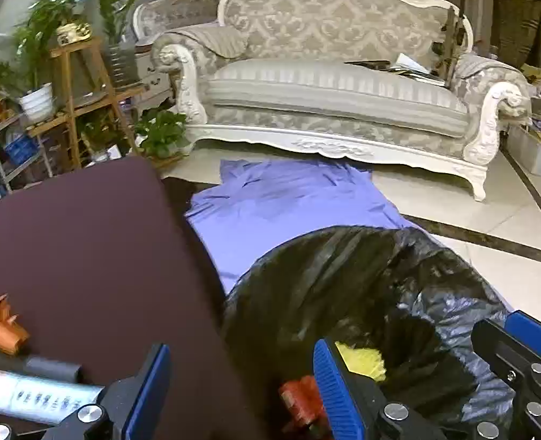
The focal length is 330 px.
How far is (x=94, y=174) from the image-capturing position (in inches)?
12.13

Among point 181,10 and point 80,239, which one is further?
point 181,10

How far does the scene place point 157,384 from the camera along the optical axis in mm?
87

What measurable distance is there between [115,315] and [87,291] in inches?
1.28

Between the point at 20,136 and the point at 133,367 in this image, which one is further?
the point at 20,136

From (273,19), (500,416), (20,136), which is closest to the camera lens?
(500,416)

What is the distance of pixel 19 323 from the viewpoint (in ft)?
0.503

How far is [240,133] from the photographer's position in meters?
1.638

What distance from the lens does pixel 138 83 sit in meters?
1.309

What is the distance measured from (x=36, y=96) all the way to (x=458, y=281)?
55.70 inches

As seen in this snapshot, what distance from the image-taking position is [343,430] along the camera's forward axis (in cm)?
7.4

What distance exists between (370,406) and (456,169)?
5.382ft

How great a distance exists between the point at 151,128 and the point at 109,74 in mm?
340

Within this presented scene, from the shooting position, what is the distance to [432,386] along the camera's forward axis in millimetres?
258

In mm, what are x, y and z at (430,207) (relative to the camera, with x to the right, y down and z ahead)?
(736, -79, 1384)

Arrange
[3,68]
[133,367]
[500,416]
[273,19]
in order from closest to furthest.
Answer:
[133,367]
[500,416]
[3,68]
[273,19]

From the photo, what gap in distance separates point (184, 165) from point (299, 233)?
79.4cm

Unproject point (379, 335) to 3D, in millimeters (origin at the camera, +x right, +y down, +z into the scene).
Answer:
(129, 130, 351)

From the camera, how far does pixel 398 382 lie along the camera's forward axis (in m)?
0.300

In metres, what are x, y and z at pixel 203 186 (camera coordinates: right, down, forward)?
(-0.305, -0.157, 1.498)

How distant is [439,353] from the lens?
272 mm

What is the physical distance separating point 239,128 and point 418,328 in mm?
1473

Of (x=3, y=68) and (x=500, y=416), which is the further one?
(x=3, y=68)
